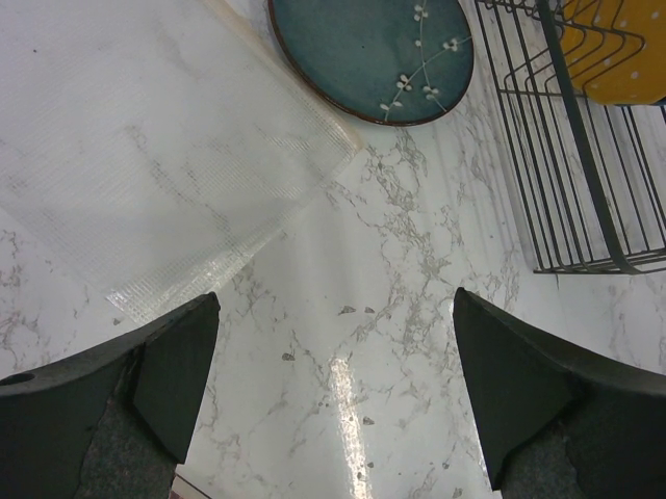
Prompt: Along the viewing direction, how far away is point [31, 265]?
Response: roughly 27.3 centimetres

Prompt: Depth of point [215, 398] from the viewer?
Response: roughly 29.7 centimetres

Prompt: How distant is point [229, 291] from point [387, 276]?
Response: roughly 13.7 centimetres

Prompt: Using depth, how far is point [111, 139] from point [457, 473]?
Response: roughly 39.2 centimetres

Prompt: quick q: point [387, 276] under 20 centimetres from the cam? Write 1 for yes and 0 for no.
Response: 0

